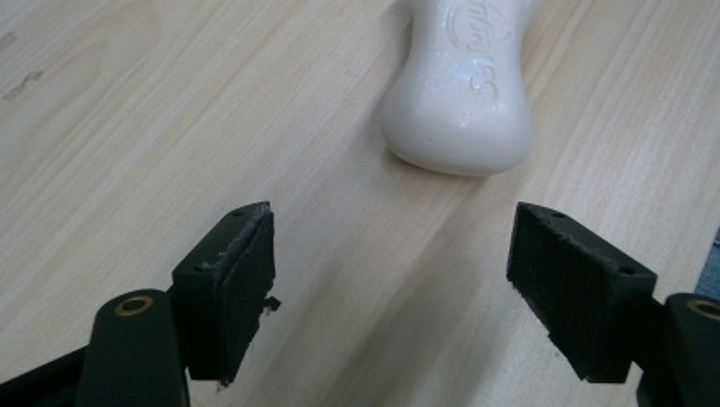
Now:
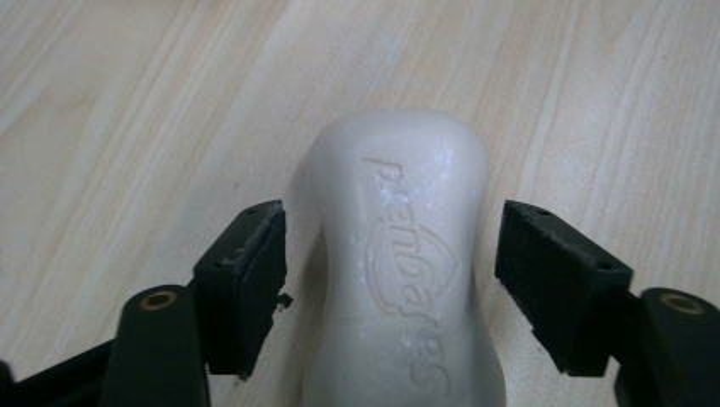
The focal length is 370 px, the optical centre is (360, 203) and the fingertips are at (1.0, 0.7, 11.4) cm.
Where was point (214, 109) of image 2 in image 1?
out of view
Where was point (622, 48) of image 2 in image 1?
out of view
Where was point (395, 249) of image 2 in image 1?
[469, 14]
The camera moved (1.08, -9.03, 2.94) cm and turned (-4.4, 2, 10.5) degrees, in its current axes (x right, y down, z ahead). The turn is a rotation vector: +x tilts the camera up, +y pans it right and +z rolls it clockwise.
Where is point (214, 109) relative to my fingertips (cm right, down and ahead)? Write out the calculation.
Match in image 1: out of view, so can't triangulate
Estimated depth ≈ 13.3 cm
Right of the camera = (x − centre x) × depth ÷ focal length = (214 − 360) × 13.3 ÷ 370 = -5.2 cm
Down from the camera = (y − centre y) × depth ÷ focal length = (109 − 203) × 13.3 ÷ 370 = -3.4 cm
From the fingertips = (right, down, depth) − fingertips = (-5.2, -3.4, 13.3) − (1.0, 0.7, 11.4) = (-6.2, -4.1, 1.9) cm
If I closed now, would that point be between the fingertips? no
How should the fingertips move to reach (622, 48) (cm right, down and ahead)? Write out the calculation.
Match in image 1: out of view, so can't triangulate
Estimated depth ≈ 13.5 cm
Right of the camera ≈ 9.7 cm
Down from the camera ≈ -5.8 cm
From the fingertips = (right, down, depth) − fingertips = (9.7, -5.8, 13.5) − (1.0, 0.7, 11.4) = (8.7, -6.5, 2.1) cm
If I closed now, would that point be between the fingertips? no
